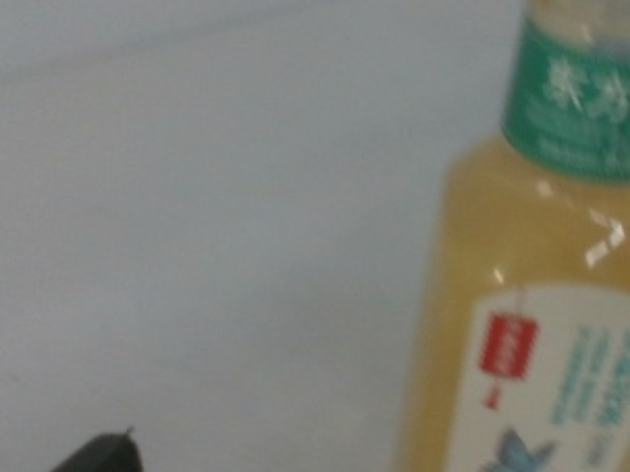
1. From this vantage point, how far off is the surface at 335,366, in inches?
14 in.
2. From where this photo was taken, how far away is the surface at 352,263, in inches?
17 in.
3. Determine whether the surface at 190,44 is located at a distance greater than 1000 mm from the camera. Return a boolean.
False
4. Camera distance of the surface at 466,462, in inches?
9 in.
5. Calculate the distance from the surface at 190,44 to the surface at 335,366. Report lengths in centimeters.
30 cm.
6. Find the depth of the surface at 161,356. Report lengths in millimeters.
364 mm.
